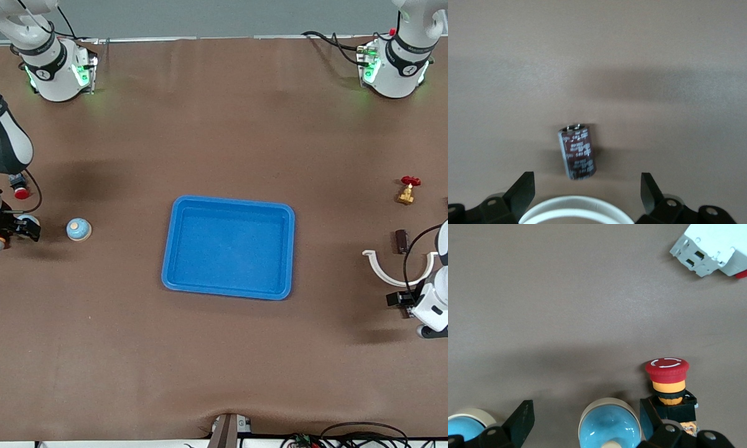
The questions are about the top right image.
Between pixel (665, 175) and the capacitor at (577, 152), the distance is 10 cm.
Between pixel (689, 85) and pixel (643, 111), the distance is 5 cm.
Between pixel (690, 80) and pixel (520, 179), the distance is 17 cm.
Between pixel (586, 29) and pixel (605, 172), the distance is 14 cm.
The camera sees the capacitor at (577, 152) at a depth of 16 cm.
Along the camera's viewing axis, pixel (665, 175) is 19 cm out.
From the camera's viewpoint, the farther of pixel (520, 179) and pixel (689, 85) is pixel (689, 85).
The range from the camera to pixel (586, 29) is 17 cm.
